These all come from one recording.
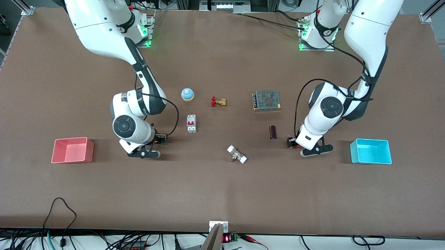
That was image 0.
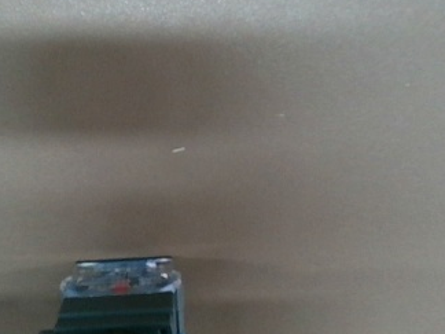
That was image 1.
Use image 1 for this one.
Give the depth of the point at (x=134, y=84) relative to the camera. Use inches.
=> 6.4 inches
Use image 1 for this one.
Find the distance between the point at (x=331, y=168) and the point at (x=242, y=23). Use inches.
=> 2.1 inches
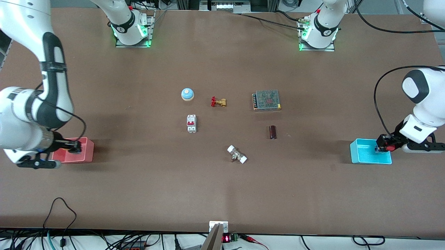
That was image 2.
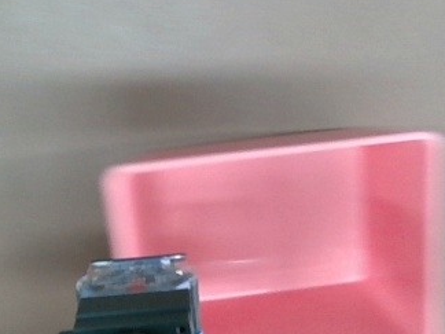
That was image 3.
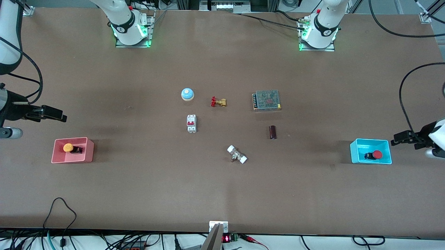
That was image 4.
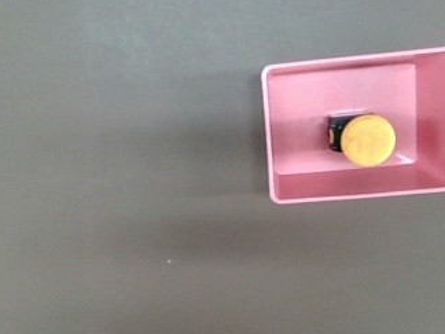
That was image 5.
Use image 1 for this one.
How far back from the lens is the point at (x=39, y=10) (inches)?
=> 6.0 inches
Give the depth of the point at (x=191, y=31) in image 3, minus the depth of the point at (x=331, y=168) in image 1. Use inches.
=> 4.4 inches
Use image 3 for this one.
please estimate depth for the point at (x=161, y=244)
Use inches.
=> 12.1 inches
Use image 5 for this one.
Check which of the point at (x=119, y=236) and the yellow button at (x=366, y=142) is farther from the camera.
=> the point at (x=119, y=236)
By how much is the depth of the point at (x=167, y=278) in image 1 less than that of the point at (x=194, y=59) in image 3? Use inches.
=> 4.9 inches
